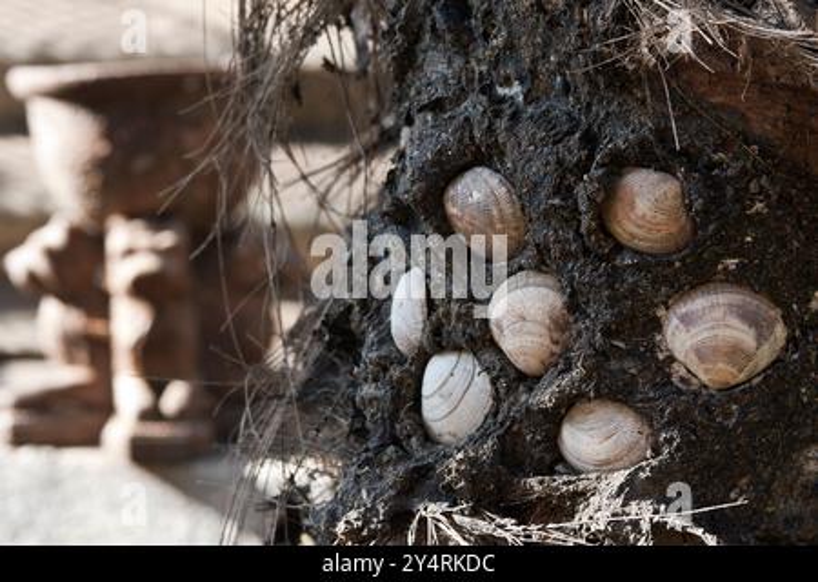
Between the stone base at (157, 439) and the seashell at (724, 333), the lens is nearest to the seashell.
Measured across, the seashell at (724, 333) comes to four centimetres.
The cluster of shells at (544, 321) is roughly fifteen centimetres across.
